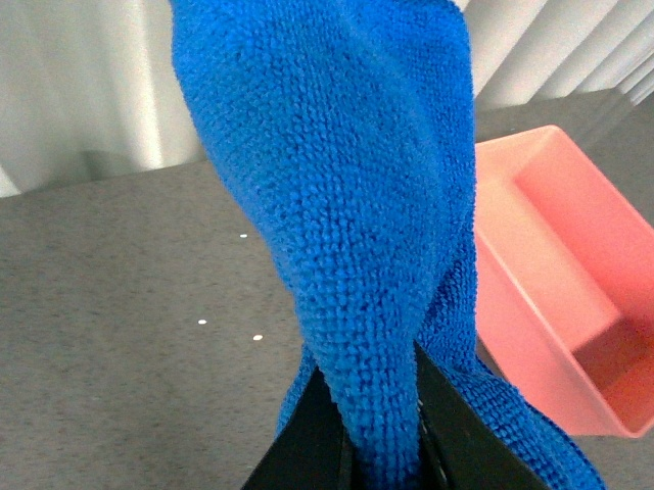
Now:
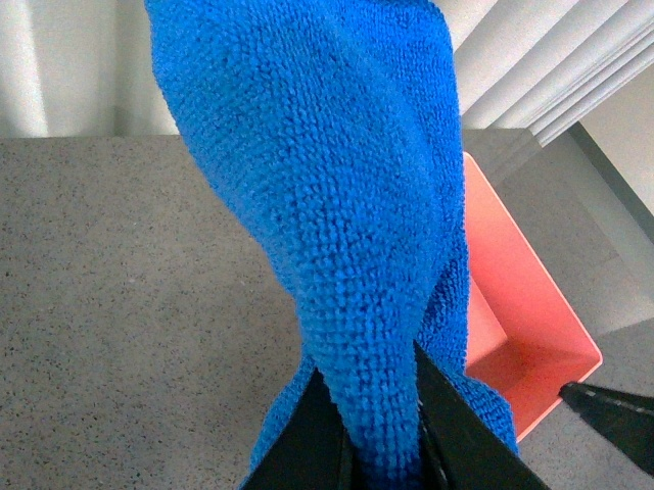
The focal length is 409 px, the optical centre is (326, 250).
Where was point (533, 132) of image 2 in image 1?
[624, 90]
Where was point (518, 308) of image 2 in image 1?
[629, 282]
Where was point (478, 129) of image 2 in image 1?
[559, 97]
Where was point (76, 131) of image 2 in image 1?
[182, 158]
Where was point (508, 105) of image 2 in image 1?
[591, 66]
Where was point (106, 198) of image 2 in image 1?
[214, 215]
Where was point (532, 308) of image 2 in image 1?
[647, 280]
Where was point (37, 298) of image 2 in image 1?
[172, 308]
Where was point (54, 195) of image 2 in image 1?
[173, 217]
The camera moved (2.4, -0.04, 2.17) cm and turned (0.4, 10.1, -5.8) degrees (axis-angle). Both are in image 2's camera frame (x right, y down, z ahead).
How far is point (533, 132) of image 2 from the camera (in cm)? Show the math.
Match in image 1: (624, 90)
Lens distortion: small
With the camera's turn undone = (624, 90) rotated by (-0.4, -10.1, 5.8) degrees = (537, 134)
Parallax in x = 537 - 533 = 4 px, too small to triangulate
Depth ≈ 105.1 cm
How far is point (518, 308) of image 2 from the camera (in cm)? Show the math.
Match in image 1: (629, 282)
Lens distortion: small
With the camera's turn undone = (629, 282) rotated by (-0.4, -10.1, 5.8) degrees = (525, 305)
Parallax in x = 525 - 518 = 7 px, too small to triangulate
Depth ≈ 56.5 cm
